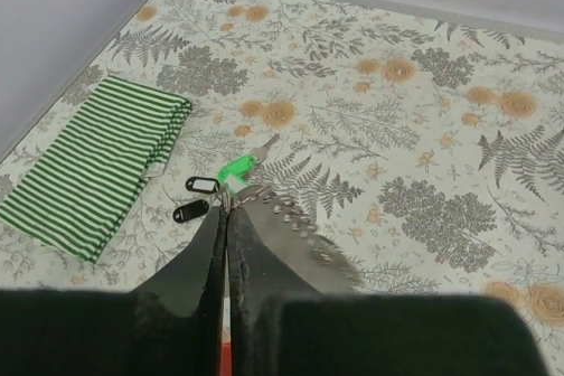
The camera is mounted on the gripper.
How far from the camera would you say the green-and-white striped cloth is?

Depth: 604 mm.

